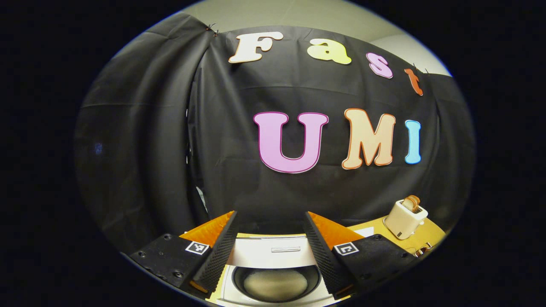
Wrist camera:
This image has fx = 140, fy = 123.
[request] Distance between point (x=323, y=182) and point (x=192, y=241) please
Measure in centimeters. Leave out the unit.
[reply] 57.3
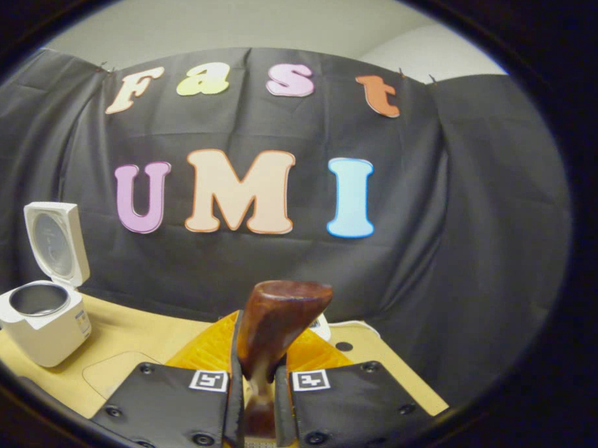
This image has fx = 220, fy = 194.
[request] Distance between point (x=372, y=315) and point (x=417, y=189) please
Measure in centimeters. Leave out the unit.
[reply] 56.9
